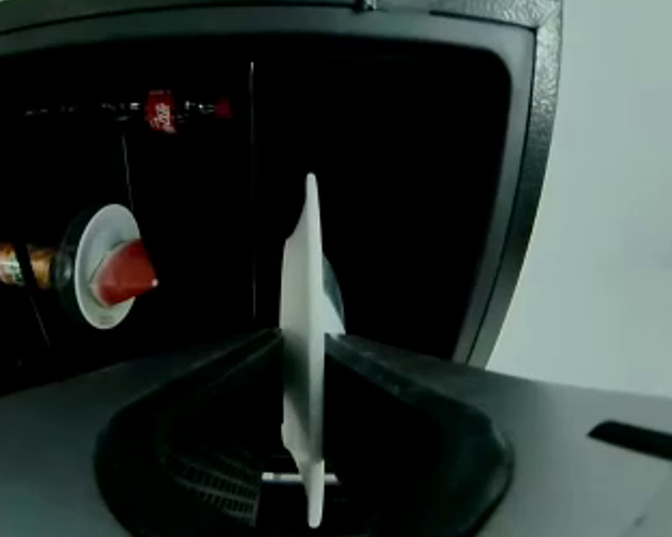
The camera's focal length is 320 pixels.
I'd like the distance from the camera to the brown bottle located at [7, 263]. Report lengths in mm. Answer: 312 millimeters
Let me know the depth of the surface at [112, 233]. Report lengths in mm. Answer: 326 millimeters
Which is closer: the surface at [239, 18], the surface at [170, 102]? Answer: The surface at [239, 18]
